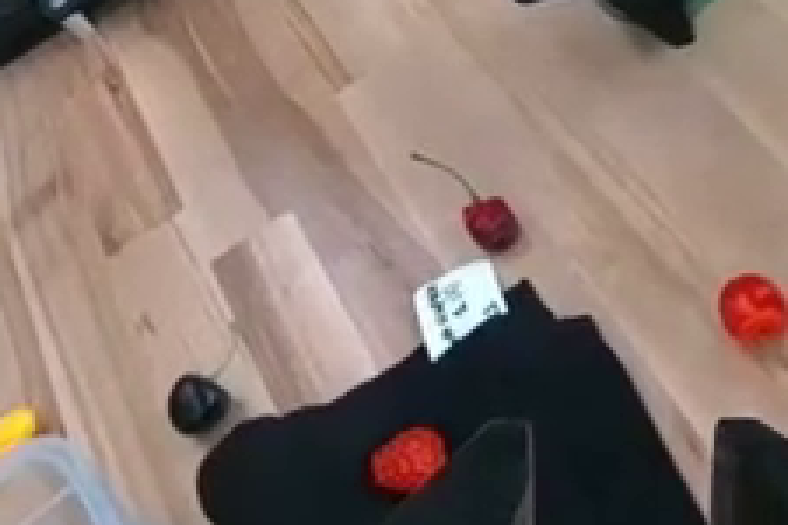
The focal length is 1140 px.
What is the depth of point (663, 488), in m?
0.387
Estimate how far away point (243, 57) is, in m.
0.586
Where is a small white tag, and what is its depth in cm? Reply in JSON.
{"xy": [457, 302], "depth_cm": 45.8}
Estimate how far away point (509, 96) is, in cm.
51.5
